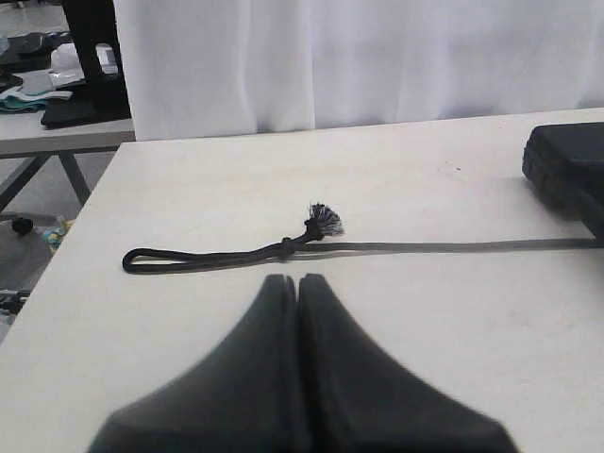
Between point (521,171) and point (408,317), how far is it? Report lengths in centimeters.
Looks like 28.3 centimeters.
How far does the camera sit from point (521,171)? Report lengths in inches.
Approximately 21.5 inches.
